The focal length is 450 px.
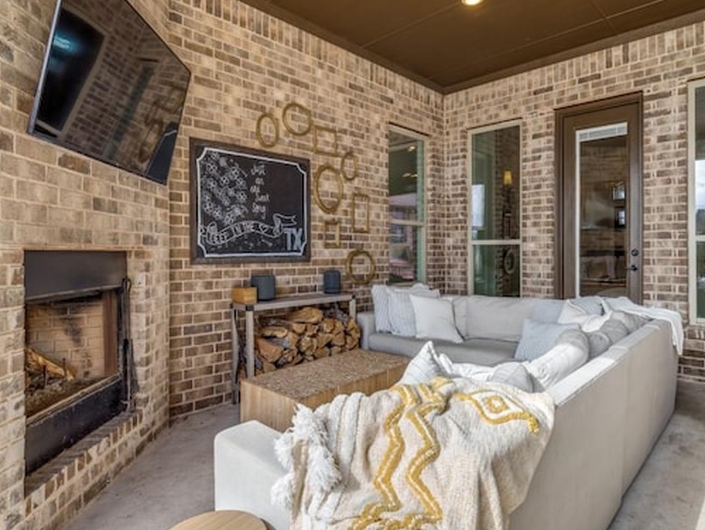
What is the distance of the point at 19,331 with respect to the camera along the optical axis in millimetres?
1650

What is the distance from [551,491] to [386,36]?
391 centimetres

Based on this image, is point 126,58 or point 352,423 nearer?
point 352,423

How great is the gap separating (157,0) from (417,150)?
3.15 meters

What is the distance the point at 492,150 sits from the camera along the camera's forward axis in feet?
16.7

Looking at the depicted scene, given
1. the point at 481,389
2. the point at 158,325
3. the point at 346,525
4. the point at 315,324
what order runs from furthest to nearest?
the point at 315,324
the point at 158,325
the point at 481,389
the point at 346,525

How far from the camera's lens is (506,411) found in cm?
113

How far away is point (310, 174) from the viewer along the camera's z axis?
12.8 ft

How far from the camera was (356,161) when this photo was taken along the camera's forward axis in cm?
436

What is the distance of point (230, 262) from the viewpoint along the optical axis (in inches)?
134

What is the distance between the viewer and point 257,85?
3547mm

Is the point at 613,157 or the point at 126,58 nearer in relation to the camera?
the point at 126,58

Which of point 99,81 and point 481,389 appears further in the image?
point 99,81

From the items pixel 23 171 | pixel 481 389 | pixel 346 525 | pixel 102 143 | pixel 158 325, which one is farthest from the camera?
pixel 158 325

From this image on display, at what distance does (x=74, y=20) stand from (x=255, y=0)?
2.13 meters

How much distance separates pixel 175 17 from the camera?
3042 mm

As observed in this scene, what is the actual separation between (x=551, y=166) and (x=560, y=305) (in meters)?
1.85

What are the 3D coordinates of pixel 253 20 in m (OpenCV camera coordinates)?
(-0.78, -1.93, 3.50)

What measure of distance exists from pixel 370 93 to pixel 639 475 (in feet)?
12.4

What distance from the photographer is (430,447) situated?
1.04 meters

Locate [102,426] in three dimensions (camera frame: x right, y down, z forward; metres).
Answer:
(-1.25, 0.80, 2.33)

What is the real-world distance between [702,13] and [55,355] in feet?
16.8

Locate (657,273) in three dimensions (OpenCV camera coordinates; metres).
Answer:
(2.67, 0.07, 3.89)
